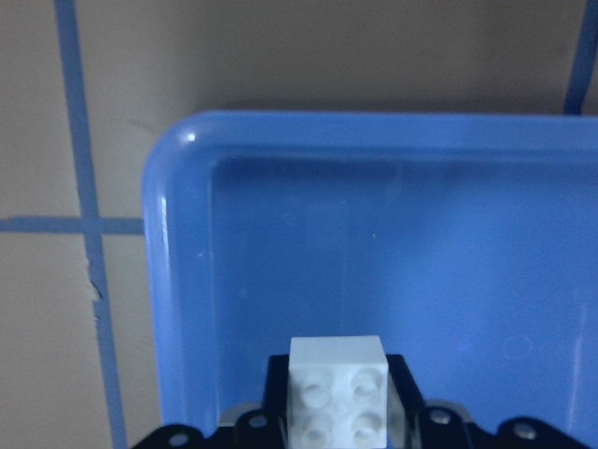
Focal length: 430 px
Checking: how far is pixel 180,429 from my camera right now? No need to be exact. Approx. 4in.
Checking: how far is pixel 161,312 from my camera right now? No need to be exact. Approx. 8in.
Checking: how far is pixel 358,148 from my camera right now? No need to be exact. Approx. 7in.
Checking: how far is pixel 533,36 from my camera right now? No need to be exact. Approx. 8in.
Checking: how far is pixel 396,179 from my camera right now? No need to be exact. Approx. 9in.
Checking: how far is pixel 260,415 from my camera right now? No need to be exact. Approx. 4in.
